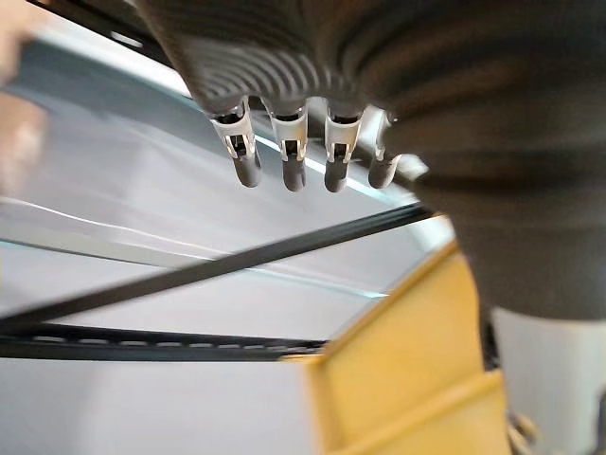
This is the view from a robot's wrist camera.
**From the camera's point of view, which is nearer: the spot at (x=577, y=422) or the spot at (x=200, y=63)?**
The spot at (x=577, y=422)

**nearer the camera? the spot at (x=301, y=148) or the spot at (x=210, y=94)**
The spot at (x=210, y=94)

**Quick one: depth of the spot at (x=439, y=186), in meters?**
0.063 meters

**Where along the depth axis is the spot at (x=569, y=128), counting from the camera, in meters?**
0.043 meters

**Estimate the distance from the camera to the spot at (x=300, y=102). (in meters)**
0.090 meters

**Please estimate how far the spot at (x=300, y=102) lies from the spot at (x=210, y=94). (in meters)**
0.028 meters

